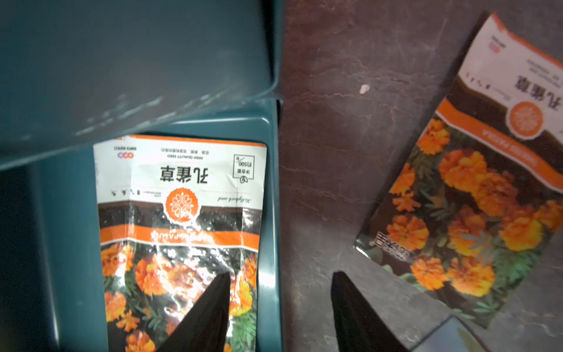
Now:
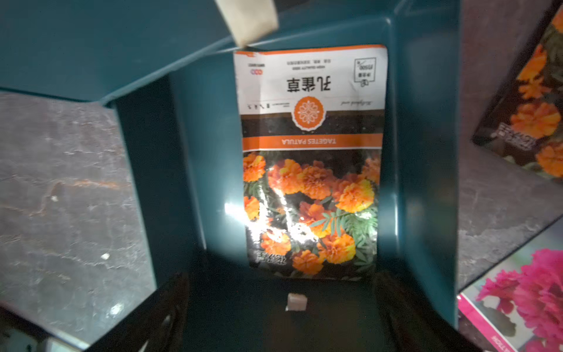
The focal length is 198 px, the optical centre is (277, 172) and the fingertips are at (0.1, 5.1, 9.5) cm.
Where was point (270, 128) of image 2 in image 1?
[139, 217]
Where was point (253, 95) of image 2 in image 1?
[119, 180]
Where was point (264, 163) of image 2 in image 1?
[131, 255]
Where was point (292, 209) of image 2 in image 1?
[159, 312]
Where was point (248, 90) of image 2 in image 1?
[113, 175]
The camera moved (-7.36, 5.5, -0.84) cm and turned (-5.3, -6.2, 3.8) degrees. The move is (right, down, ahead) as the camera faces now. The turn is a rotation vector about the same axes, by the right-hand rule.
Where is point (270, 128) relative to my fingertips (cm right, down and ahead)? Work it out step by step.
Same point in image 1: (139, 217)
Lens distortion: small
With the camera's turn undone = (139, 217) rotated by (5.3, 6.2, -3.8) degrees = (173, 203)
Parallax in x = 173 - 270 = -97 px
Pixels from centre = 173 - 277 = -104 px
Depth = (focal length * move right - pixels from centre * move ahead) / parallax = (198 * (-7.36) - (-104) * (-0.84)) / (-97) = (-1457.28 - 87.36) / (-97) = -1544.64 / (-97) = 15.9 cm
Right of the camera ≈ -0.6 cm
Down from the camera ≈ -3.3 cm
Offset = (right, down, depth) - fingertips = (-0.6, -3.3, 15.9) - (0.1, 5.1, 9.5) = (-0.7, -8.4, 6.4) cm
If I closed now, would that point be between the fingertips? no
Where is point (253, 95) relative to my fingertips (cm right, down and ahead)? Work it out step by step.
Same point in image 1: (119, 180)
Lens distortion: small
With the camera's turn undone = (119, 180) rotated by (5.3, 6.2, -3.8) degrees = (152, 171)
Parallax in x = 152 - 253 = -101 px
Pixels from centre = 152 - 277 = -125 px
Depth = (focal length * move right - pixels from centre * move ahead) / parallax = (198 * (-7.36) - (-125) * (-0.84)) / (-101) = (-1457.28 - 105) / (-101) = -1562.28 / (-101) = 15.5 cm
Right of the camera ≈ -1.9 cm
Down from the camera ≈ -5.6 cm
Offset = (right, down, depth) - fingertips = (-1.9, -5.6, 15.5) - (0.1, 5.1, 9.5) = (-2.0, -10.7, 6.0) cm
If I closed now, would that point be between the fingertips? no
